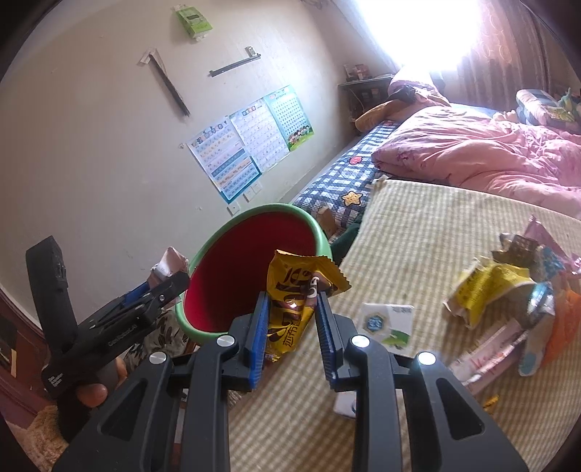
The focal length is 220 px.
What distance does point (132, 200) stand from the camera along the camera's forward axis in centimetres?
113.5

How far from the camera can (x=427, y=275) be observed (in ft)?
0.74

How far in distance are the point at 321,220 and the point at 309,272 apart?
2.396ft

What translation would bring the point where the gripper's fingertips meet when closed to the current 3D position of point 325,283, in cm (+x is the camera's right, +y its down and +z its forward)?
(2.0, -1.4, 0.3)

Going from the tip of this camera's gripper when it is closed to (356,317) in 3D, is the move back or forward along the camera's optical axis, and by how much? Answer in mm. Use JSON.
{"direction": "forward", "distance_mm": 104}

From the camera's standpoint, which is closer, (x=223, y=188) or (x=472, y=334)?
(x=472, y=334)

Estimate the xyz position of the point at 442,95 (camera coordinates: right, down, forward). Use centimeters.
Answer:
(166.8, -165.0, 159.9)

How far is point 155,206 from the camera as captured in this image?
1257mm

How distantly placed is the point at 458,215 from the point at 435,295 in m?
0.14

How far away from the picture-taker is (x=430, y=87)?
1.33 meters

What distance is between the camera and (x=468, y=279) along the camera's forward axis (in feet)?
0.54

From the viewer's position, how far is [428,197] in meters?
0.31

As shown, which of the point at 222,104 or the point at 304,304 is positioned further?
the point at 222,104

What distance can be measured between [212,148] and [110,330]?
1574mm

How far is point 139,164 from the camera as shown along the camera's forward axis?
1100 millimetres

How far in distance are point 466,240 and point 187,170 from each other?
153.4cm

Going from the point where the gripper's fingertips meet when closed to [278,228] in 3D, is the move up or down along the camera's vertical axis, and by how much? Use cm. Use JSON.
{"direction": "up", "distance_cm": 6.5}

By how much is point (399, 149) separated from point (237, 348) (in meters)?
0.99

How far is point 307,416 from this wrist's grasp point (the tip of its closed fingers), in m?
0.14

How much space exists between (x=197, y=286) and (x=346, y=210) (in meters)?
0.69

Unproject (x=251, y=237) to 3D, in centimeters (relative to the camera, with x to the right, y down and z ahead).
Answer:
(-7.0, -1.5, 40.0)

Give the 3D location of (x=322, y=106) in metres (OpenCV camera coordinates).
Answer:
(0.332, -1.473, 2.025)

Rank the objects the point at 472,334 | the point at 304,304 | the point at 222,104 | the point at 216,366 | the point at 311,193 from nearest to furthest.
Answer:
the point at 216,366 → the point at 304,304 → the point at 472,334 → the point at 311,193 → the point at 222,104

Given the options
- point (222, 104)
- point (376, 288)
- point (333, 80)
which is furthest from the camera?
point (333, 80)

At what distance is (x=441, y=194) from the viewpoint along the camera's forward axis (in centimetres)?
29.7

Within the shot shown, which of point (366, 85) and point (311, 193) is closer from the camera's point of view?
point (311, 193)

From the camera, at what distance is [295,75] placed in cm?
168.5
